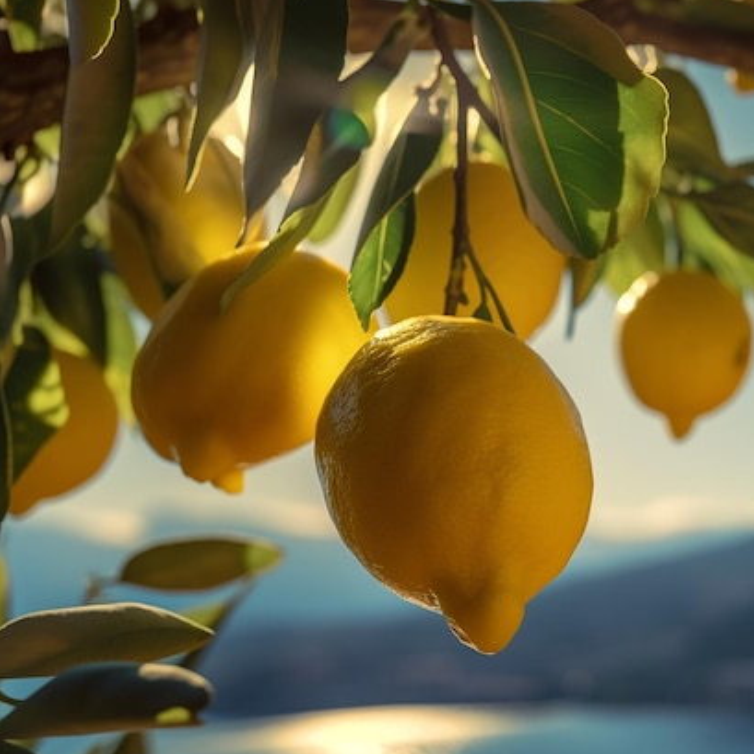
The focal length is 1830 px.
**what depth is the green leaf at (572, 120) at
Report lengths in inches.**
approximately 20.6 in

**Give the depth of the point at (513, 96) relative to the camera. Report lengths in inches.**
approximately 20.5 in

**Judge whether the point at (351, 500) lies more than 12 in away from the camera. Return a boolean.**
true

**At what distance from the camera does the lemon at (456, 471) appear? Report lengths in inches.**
approximately 19.5 in

